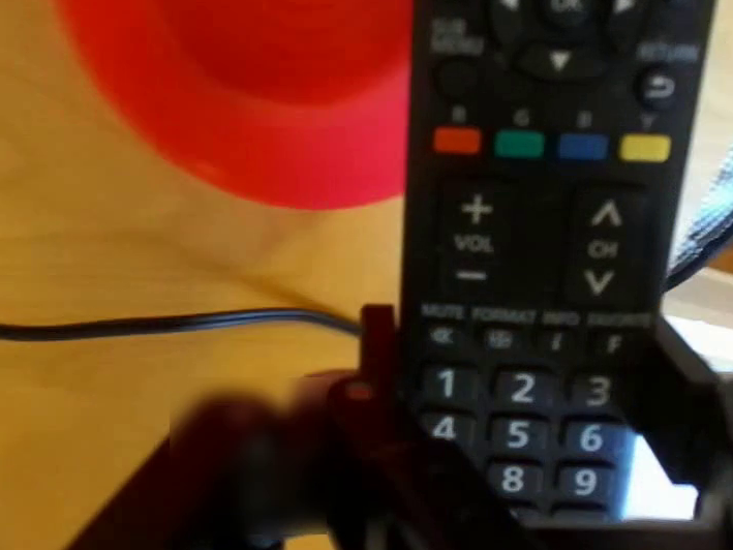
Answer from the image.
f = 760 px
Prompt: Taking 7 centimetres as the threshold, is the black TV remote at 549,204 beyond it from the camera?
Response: Yep.

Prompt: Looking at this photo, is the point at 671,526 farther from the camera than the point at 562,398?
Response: Nope.

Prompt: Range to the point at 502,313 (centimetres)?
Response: 14.2 centimetres.

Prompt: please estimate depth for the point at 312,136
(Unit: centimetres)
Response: 22.3 centimetres.

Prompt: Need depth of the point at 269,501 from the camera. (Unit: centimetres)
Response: 11.5 centimetres.

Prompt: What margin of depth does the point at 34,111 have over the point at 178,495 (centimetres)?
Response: 11.9 centimetres.

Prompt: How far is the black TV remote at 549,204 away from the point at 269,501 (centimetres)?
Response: 6.9 centimetres.

